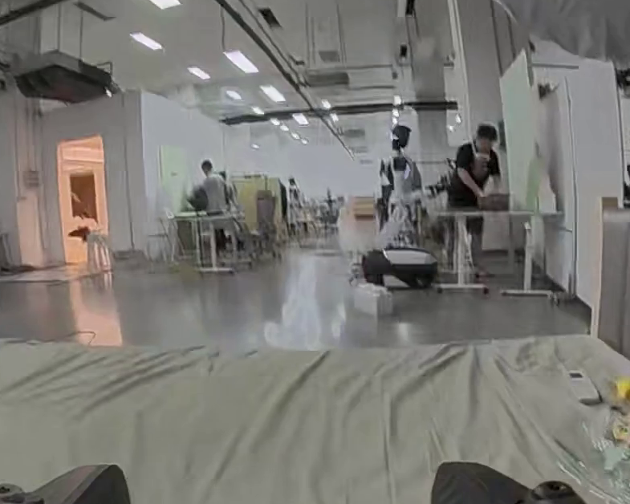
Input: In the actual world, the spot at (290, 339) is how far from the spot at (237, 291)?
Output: I get 1.64 m.
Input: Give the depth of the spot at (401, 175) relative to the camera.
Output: Estimated at 4.05 m.
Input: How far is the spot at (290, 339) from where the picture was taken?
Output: The spot at (290, 339) sits about 2.82 m away.
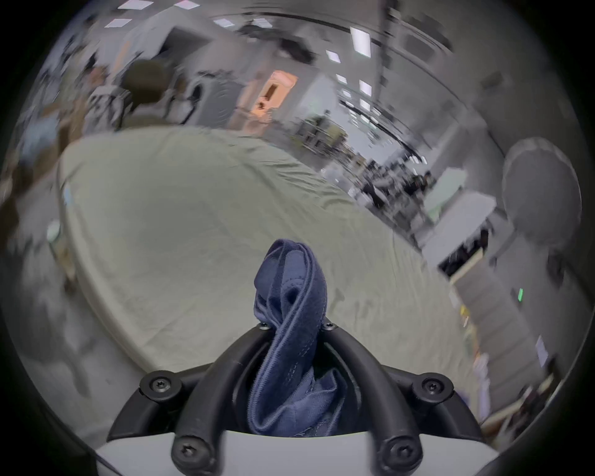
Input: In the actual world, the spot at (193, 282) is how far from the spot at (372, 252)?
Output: I get 0.50 m.
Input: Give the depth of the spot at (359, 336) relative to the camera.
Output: Estimated at 0.29 m.
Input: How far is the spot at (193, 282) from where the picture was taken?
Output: The spot at (193, 282) sits about 0.25 m away.
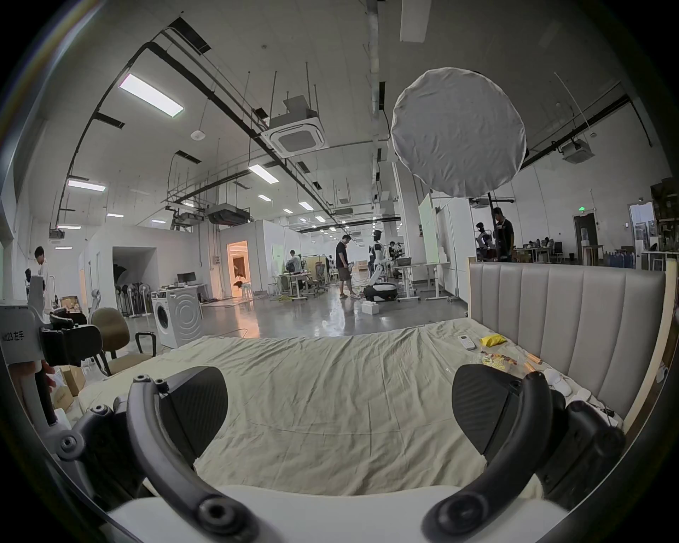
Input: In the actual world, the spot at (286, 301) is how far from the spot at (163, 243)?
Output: I get 4.50 m.
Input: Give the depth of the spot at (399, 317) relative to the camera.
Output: Estimated at 2.78 m.
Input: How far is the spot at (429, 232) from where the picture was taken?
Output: The spot at (429, 232) sits about 3.88 m away.
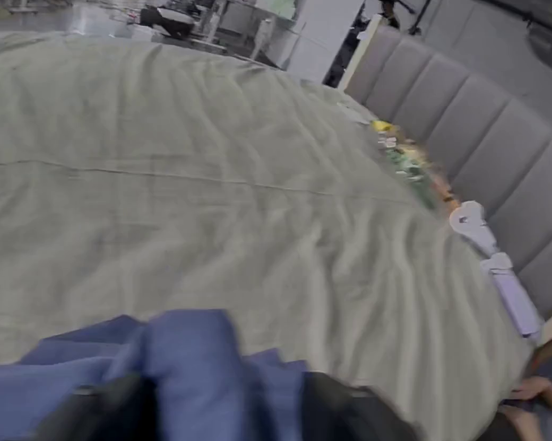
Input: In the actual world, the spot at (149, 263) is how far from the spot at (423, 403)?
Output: I get 0.28 m.
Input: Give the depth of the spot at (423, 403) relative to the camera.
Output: Estimated at 0.24 m.
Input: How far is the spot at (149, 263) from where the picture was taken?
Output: The spot at (149, 263) sits about 0.22 m away.
